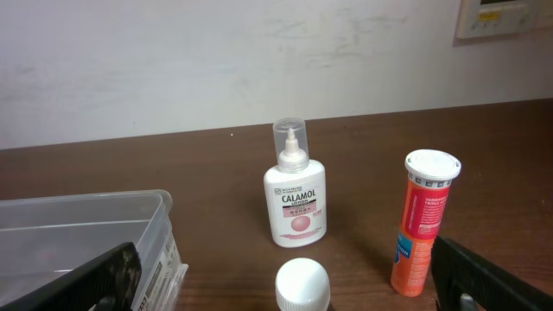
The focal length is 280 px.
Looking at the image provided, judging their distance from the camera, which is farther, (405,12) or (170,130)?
(170,130)

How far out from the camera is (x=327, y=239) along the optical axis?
0.321 meters

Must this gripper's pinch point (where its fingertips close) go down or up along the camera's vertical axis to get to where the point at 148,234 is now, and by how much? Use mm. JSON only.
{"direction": "down", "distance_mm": 30}

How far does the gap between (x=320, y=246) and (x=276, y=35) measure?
1.352ft

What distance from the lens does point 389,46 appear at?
554 mm

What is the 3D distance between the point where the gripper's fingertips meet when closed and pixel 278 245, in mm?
237

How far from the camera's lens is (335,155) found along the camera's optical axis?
483 mm

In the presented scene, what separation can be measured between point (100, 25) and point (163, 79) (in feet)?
0.489

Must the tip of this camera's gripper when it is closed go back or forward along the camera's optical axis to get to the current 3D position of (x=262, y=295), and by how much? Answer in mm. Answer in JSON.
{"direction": "forward", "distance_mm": 175}

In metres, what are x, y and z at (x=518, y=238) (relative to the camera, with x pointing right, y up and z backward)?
(0.260, -0.089, -0.295)

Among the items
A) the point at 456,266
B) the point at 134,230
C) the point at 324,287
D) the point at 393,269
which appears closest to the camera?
the point at 456,266

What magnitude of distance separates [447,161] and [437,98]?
48.6 centimetres

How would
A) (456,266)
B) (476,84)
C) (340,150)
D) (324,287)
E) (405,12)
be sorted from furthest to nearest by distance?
(476,84)
(405,12)
(340,150)
(324,287)
(456,266)

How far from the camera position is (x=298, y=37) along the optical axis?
1.802ft

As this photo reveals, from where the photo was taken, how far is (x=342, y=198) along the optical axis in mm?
382

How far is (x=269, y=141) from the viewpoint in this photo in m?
0.556

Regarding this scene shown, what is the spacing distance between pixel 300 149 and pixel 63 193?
430 mm

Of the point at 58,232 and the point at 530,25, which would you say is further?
the point at 530,25

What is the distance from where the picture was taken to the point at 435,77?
58.0cm

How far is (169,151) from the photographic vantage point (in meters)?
0.559

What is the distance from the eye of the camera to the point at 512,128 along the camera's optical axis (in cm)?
50.2

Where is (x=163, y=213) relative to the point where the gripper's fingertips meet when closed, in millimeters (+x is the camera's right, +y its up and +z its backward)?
(-99, -19, -157)

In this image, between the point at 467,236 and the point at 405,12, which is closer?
the point at 467,236

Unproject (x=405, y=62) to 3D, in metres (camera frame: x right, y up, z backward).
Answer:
(0.268, 0.187, -0.567)

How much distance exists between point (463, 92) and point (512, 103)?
4.34 inches

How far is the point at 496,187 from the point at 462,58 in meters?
0.319

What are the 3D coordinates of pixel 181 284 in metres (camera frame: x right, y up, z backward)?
(-0.096, -0.135, -0.289)
